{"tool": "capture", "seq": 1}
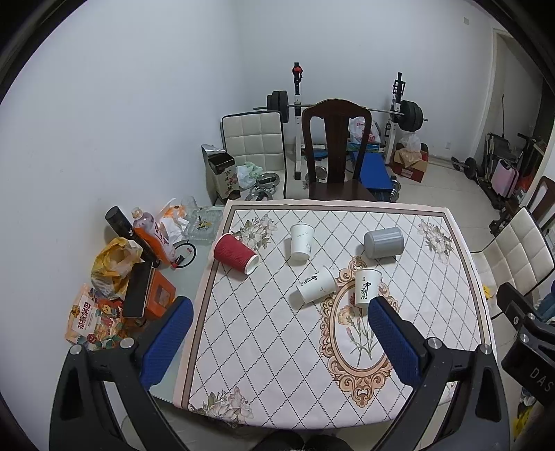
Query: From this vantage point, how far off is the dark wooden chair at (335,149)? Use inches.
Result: approximately 46.2 inches
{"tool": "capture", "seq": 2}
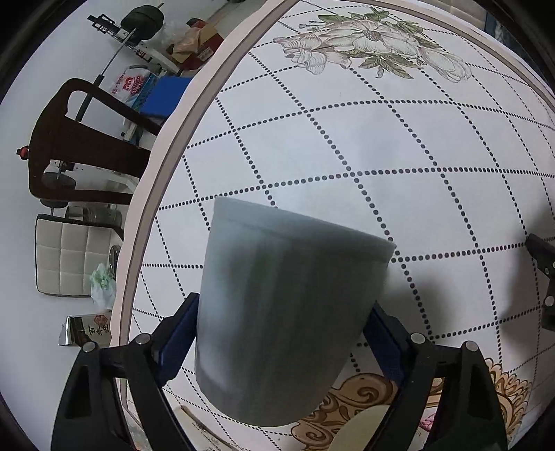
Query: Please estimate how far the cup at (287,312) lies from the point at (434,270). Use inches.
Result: approximately 4.2 inches
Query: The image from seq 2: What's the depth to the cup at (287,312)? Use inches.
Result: approximately 2.7 inches
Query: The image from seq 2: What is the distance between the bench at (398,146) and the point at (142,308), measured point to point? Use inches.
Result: approximately 11.7 inches
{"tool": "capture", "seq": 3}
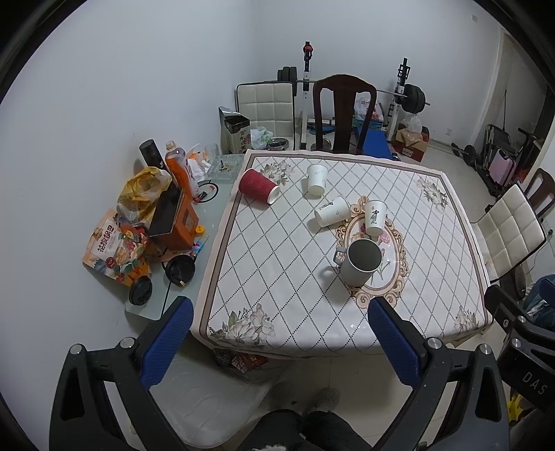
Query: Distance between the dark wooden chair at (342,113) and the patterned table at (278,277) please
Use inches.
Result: approximately 46.0 inches
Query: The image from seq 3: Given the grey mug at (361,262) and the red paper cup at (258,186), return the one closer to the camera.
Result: the grey mug
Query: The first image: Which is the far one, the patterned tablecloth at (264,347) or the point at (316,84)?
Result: the point at (316,84)
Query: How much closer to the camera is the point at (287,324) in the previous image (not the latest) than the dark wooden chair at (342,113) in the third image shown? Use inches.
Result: 43.2 inches
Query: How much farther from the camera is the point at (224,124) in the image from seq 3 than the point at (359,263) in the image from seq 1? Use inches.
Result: 21.2 inches
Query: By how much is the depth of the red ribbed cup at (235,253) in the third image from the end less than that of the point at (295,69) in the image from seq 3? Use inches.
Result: 40.4 inches
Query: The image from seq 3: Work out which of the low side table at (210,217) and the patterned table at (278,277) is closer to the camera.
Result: the patterned table
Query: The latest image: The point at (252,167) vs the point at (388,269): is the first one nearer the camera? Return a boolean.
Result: false
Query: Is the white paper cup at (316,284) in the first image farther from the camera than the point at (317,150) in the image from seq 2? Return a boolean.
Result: true
